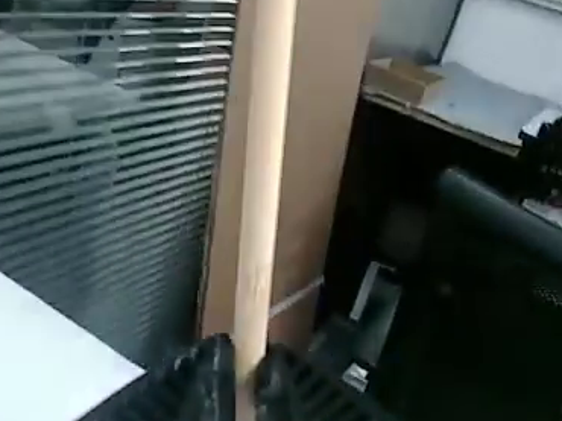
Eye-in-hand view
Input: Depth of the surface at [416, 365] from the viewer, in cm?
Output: I'd estimate 62 cm.
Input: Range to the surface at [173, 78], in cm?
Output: I'd estimate 111 cm.
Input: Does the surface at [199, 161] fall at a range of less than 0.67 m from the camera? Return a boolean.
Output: false
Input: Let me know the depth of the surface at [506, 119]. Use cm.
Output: Around 172 cm.
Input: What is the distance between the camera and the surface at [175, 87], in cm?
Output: About 113 cm.
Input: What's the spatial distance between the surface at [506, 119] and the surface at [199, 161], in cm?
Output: I get 87 cm.
